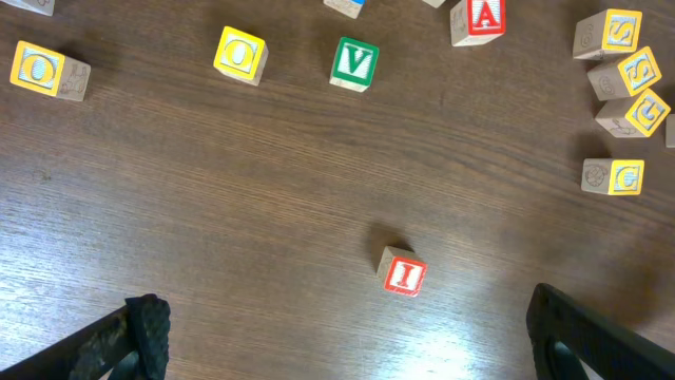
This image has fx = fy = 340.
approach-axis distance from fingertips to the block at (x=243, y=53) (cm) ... 19.6
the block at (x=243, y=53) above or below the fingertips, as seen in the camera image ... above
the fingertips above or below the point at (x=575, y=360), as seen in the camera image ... above
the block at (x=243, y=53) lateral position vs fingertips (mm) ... left by 68
